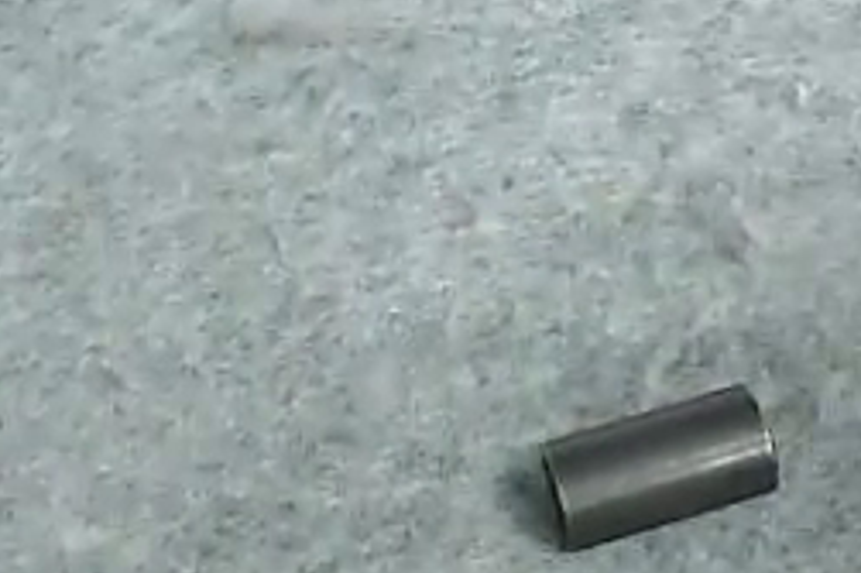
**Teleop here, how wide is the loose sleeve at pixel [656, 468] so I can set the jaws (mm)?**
~17 mm

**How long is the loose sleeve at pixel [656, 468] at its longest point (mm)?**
~33 mm

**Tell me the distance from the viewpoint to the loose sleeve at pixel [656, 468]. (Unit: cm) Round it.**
~23 cm

